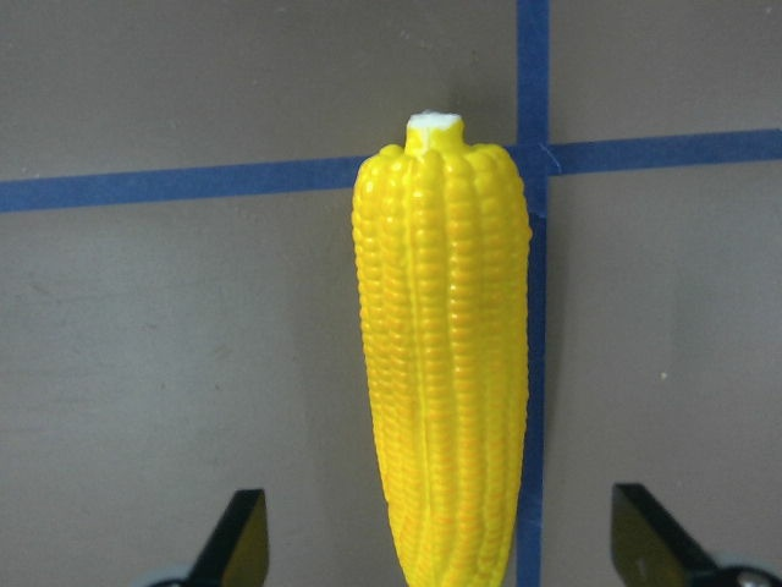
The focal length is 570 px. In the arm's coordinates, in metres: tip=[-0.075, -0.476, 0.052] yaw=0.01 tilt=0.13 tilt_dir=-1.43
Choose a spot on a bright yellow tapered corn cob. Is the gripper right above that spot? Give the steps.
Bright yellow tapered corn cob: pixel (441, 223)
Spot straight below the gripper: (433, 485)
Gap right in the image ~ 0.003 m
Gap up in the image ~ 0.078 m
Image right, in the arm's axes = (cos(yaw), sin(yaw)) = (cos(0.01), sin(0.01)) = (1.000, 0.010)
Image up, in the arm's axes = (-sin(yaw), cos(yaw)) = (-0.010, 1.000)
Move = gap right * image right + gap up * image up = 0.003 * (1.000, 0.010) + 0.078 * (-0.010, 1.000) = (0.002, 0.078) m
Goal = tip + move = (-0.075, -0.476) + (0.002, 0.078) = (-0.073, -0.398) m
Length of the move = sqrt(0.002**2 + 0.078**2) = 0.078 m
Lined up (within 0.02 m)? 0.078 >= 0.02, so no
